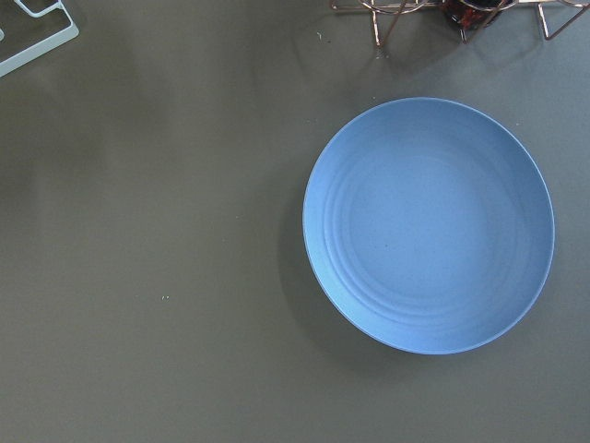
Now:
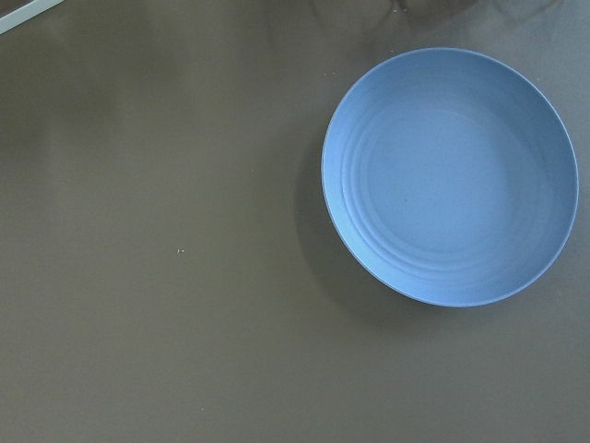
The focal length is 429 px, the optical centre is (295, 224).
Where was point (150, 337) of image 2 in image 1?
[134, 382]
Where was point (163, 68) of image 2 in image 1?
[150, 115]
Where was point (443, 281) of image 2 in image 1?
[423, 326]
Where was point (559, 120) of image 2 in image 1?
[536, 167]
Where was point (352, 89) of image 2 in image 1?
[333, 139]
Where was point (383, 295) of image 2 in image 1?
[364, 340]
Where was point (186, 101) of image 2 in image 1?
[172, 147]
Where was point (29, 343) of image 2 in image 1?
[15, 389]
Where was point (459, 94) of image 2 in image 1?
[439, 140]
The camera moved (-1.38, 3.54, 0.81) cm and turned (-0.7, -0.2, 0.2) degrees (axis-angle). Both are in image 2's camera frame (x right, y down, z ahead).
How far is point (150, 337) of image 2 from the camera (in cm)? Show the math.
Match in image 1: (134, 382)
Lens distortion: small
Corrected for the turn = (134, 382) rotated by (0.7, 0.2, -0.2) degrees = (137, 376)
Parallax in y = 376 - 337 = 39 px
Pixels from centre = 376 - 224 = 152 px
Depth = (focal length · move down - pixels from centre · move ahead) / parallax = (429 · 3.54 - 152 · 0.81) / 39 = (1518.66 - 123.12) / 39 = 1395.54 / 39 = 35.8 cm
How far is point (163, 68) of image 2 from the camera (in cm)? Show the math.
Match in image 1: (150, 115)
Lens distortion: small
Corrected for the turn = (150, 115) rotated by (0.7, 0.2, -0.2) degrees = (151, 110)
Parallax in y = 110 - 68 = 42 px
Pixels from centre = 110 - 224 = -114 px
Depth = (focal length · move down - pixels from centre · move ahead) / parallax = (429 · 3.54 - (-114) · 0.81) / 42 = (1518.66 - (-92.34)) / 42 = 1611 / 42 = 38.4 cm
